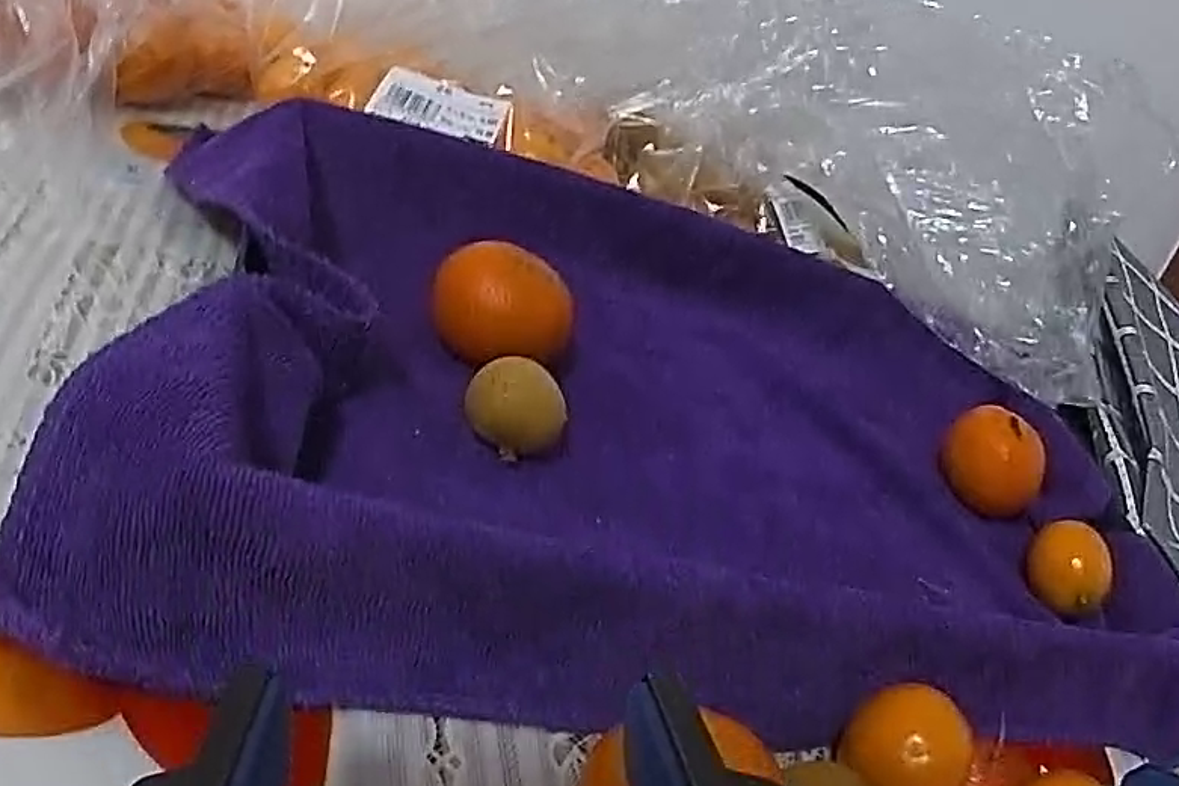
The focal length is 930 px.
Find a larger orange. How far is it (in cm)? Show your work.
Pixel: (501, 300)
Edges: (430, 303), (572, 303)
Size in the image = 572 - 430 = 142 px
True size ≈ 4.1 cm
Distance = focal length * true size / size in the image = 930 * 4.1 / 142 = 26.9 cm
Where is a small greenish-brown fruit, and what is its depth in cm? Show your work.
Pixel: (511, 402)
Edges: (504, 358), (525, 456)
Size in the image = sqrt((525 - 504)^2 + (456 - 358)^2) = 100 px
True size ≈ 2.5 cm
Distance = focal length * true size / size in the image = 930 * 2.5 / 100 = 23.2 cm
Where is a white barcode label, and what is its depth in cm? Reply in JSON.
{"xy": [409, 95], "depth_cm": 37.9}
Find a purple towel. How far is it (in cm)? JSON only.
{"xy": [266, 477], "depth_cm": 15.6}
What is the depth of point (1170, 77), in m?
0.50
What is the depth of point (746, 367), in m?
0.34
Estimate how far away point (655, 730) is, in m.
0.10
